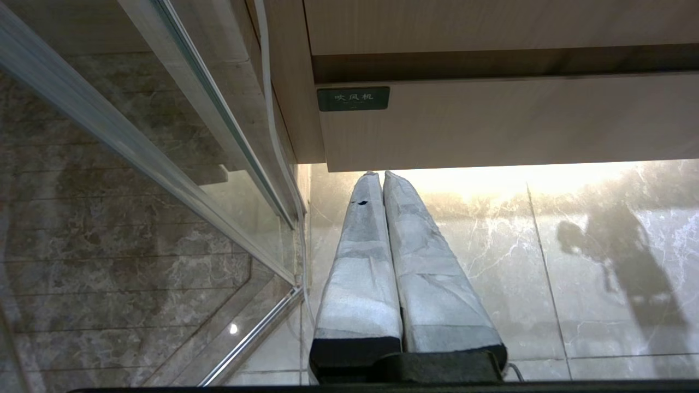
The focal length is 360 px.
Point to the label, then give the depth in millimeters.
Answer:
(354, 98), 471 millimeters

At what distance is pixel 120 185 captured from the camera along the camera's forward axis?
2.582 feet

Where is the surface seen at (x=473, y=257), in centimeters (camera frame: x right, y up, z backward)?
(26.2, -11.9, -74.5)

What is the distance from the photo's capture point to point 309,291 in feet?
2.454

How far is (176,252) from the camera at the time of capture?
0.745 meters

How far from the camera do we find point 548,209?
77.5 cm

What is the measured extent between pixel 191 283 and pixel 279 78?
0.495 meters

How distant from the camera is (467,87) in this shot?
0.458m

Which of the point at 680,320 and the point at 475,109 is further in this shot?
the point at 680,320

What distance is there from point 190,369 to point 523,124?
73.4 centimetres

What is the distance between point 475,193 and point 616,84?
369 mm

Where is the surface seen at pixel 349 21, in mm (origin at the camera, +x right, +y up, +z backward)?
(-1, 184, -357)

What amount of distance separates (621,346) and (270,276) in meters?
0.714

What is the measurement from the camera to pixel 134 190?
0.785m

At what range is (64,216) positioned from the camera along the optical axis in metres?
0.761

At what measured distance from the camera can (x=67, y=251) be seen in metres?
0.734

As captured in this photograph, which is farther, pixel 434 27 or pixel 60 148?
pixel 60 148

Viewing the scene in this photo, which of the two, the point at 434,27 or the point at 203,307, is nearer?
the point at 434,27
